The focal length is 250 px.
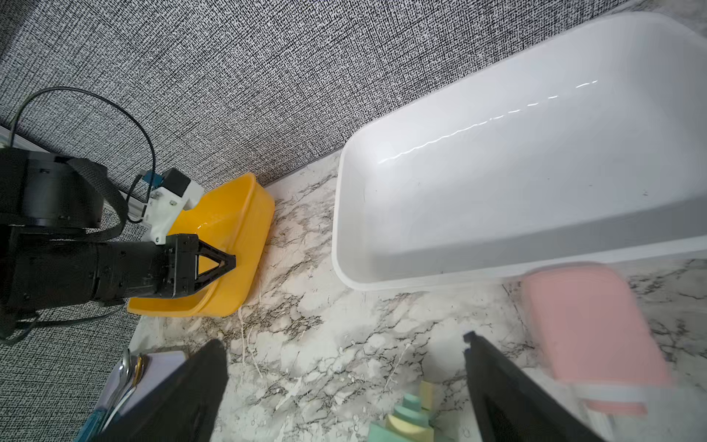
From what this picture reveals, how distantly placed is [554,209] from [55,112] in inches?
35.16

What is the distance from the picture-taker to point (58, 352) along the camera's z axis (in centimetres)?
54.2

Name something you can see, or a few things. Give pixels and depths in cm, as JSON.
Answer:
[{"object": "pink sharpener", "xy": [593, 332], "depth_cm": 15.0}]

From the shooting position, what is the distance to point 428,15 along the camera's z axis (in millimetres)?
387

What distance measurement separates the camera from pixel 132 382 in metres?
0.48

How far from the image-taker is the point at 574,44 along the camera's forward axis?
28.5 centimetres

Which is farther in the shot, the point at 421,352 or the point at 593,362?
the point at 421,352

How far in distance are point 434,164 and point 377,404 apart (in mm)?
299

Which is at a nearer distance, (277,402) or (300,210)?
(277,402)

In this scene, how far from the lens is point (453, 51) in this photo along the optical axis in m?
0.42

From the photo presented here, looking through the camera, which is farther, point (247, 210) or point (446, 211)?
point (247, 210)

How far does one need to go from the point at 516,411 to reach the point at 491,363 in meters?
0.01

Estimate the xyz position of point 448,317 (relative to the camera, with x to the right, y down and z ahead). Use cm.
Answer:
(11.3, 10.4, 26.8)

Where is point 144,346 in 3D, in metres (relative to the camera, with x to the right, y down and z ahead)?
(-0.448, 0.276, 0.555)

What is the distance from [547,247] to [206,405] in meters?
0.30

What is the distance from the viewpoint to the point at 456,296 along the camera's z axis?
0.27m

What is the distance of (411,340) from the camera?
276 millimetres

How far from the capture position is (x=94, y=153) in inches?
23.64
